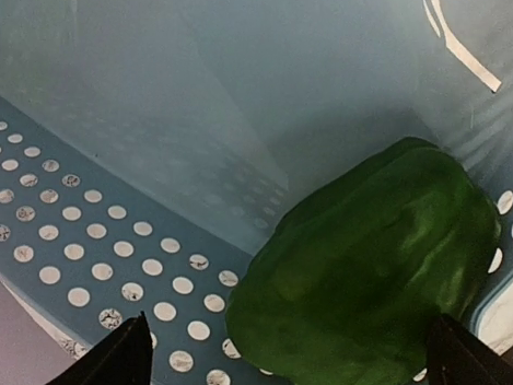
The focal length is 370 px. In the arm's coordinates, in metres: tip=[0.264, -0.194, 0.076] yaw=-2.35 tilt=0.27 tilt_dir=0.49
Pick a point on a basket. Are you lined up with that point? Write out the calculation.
Basket: pixel (38, 240)
Spot straight below the gripper: (289, 338)
Error right in the image ≈ -0.108 m
Error up in the image ≈ 0.006 m
Image right, in the arm's axes = (cos(yaw), sin(yaw)) = (cos(-2.35), sin(-2.35)) = (-0.703, -0.711)
Image up, in the arm's axes = (-sin(yaw), cos(yaw)) = (0.711, -0.703)
Move = error right × image right + error up × image up = -0.108 × (-0.703, -0.711) + 0.006 × (0.711, -0.703) = (0.080, 0.073) m
Target = tip + move = (0.264, -0.194) + (0.080, 0.073) = (0.344, -0.121) m
Length of the move = √(0.080² + 0.073²) = 0.108 m
Lined up (within 0.02 m)? 0.108 ≥ 0.02, so no
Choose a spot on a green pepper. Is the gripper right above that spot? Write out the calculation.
Green pepper: pixel (365, 272)
Spot straight below the gripper: (289, 338)
Error right in the image ≈ 0.019 m
Error up in the image ≈ 0.020 m
Image right, in the arm's axes = (cos(yaw), sin(yaw)) = (cos(-2.35), sin(-2.35)) = (-0.703, -0.711)
Image up, in the arm's axes = (-sin(yaw), cos(yaw)) = (0.711, -0.703)
Move = error right × image right + error up × image up = 0.019 × (-0.703, -0.711) + 0.020 × (0.711, -0.703) = (0.001, -0.028) m
Target = tip + move = (0.264, -0.194) + (0.001, -0.028) = (0.265, -0.222) m
Length of the move = √(0.001² + (-0.028)²) = 0.028 m
Lined up (within 0.02 m)? 0.028 ≥ 0.02, so no
